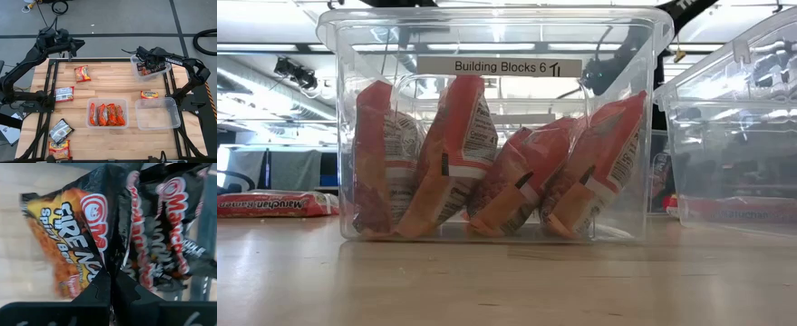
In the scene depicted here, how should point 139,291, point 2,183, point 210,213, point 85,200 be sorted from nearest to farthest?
1. point 139,291
2. point 85,200
3. point 2,183
4. point 210,213

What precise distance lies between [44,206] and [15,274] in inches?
4.80

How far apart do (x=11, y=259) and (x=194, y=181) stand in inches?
8.69

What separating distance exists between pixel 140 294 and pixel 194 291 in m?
0.232

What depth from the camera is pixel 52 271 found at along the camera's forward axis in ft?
0.643

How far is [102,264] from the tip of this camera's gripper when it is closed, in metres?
0.009

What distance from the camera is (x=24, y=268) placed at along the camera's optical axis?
18.6 cm

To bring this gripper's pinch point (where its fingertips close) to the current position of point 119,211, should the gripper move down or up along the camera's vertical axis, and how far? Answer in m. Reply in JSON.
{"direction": "up", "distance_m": 0.040}

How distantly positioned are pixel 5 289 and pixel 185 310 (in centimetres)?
21.5

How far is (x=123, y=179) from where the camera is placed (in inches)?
3.73

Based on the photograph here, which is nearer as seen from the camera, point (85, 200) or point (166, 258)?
point (85, 200)

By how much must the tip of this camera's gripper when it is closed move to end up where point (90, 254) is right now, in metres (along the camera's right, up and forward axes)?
(-0.016, 0.012, 0.003)

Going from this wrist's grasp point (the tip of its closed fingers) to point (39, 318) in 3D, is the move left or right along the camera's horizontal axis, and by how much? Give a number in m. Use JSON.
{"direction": "left", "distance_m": 0.019}

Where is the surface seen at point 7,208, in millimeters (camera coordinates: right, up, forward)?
(-130, 46, 179)

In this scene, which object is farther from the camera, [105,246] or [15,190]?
[15,190]

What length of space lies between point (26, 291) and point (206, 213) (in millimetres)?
298

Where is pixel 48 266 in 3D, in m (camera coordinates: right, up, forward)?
(-0.081, -0.031, 0.195)

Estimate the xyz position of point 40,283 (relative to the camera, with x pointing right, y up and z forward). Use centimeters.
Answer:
(-9.2, -5.3, 19.3)

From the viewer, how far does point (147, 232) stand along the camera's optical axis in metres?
0.134

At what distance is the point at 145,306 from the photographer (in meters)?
0.049

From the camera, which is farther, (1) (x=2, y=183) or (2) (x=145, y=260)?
(1) (x=2, y=183)

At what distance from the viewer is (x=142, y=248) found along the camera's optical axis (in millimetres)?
132

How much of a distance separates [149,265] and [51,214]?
9.6 cm

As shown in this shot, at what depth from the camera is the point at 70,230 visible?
0.359 feet

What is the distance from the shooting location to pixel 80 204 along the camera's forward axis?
9.5 cm

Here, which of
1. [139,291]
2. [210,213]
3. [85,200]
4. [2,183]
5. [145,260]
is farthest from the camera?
[210,213]

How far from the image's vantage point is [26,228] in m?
0.186
